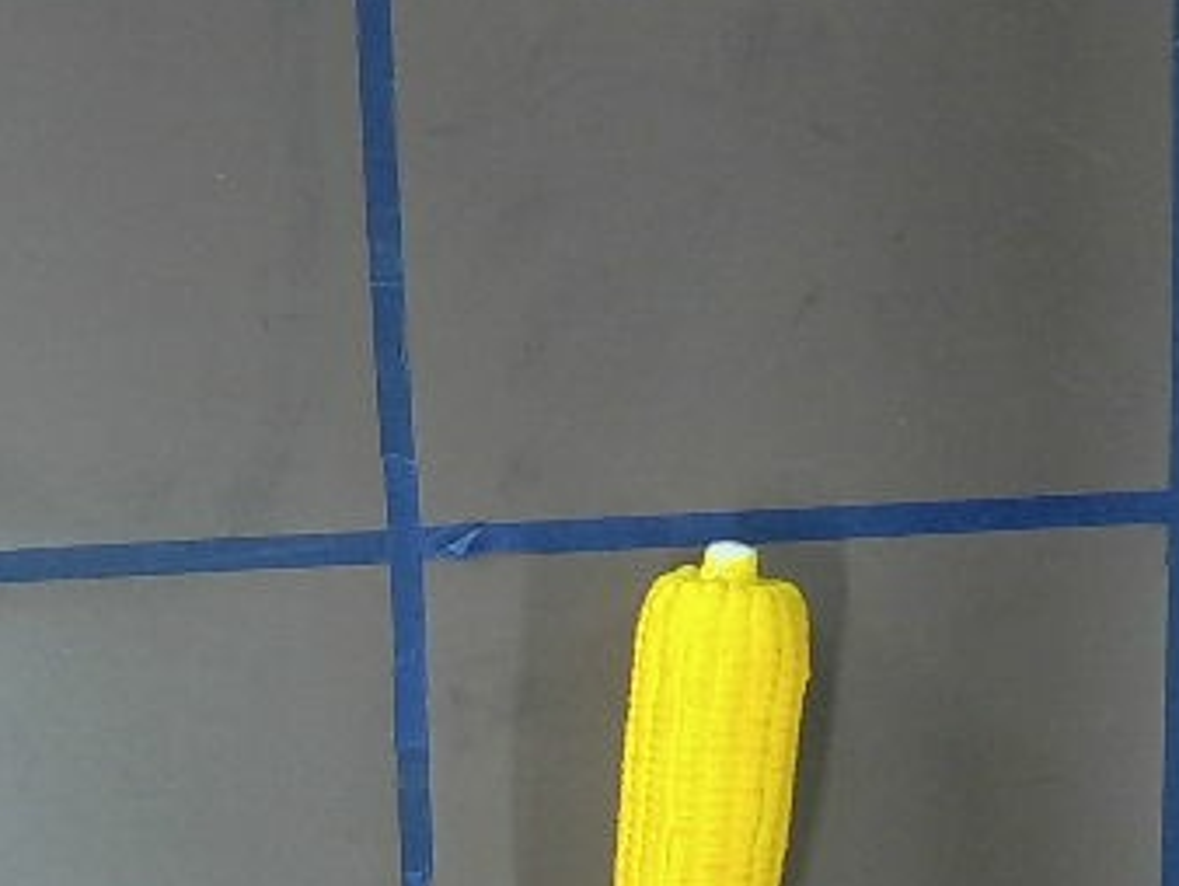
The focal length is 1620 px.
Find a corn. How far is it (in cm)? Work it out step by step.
Location: (716, 863)
Edges: (614, 849), (787, 867)
Size in pixels = √((787 - 614)² + (867 - 849)²) = 174 px
Real size ≈ 5.0 cm
Depth = focal length · real size / size in pixels = 1620 · 5.0 / 174 = 46.6 cm
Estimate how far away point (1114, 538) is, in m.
0.492
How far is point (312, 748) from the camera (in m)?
0.495
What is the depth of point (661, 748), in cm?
46.1
